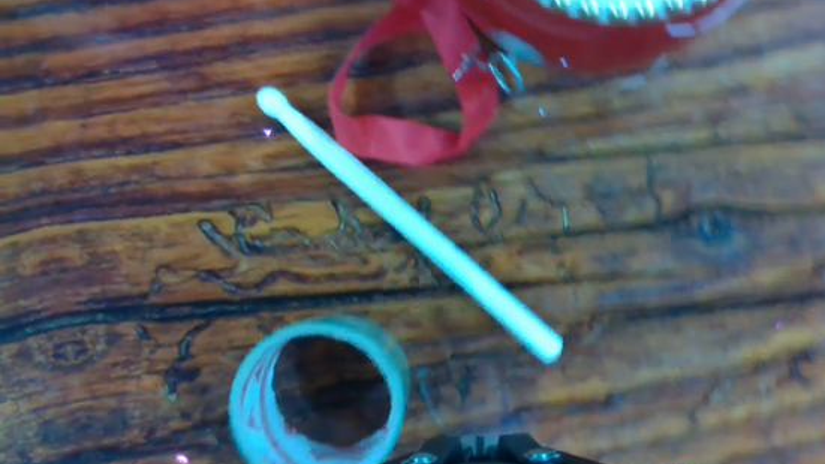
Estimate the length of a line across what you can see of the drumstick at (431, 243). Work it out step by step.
Physical span: about 23.3 cm
Opposite edges: (258, 92), (558, 355)
Span in the image = sqrt((558 - 258)^2 + (355 - 92)^2) = 399 px
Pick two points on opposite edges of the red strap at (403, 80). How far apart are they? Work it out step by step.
Physical span: about 9.0 cm
Opposite edges: (334, 80), (494, 80)
Span in the image = 494 - 334 = 160 px
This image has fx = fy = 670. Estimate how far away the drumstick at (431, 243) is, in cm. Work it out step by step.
Depth = focal length * physical span / span in the image = 670 * 23.3 / 399 = 39.1 cm
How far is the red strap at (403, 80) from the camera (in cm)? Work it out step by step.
Depth = focal length * physical span / span in the image = 670 * 9.0 / 160 = 37.7 cm
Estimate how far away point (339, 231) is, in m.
0.404
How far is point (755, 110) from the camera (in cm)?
41.5
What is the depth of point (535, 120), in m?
0.408
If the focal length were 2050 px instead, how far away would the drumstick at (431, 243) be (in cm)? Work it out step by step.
Depth = focal length * physical span / span in the image = 2050 * 23.3 / 399 = 119.7 cm
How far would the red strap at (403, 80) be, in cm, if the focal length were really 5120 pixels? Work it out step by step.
Depth = focal length * physical span / span in the image = 5120 * 9.0 / 160 = 288.0 cm
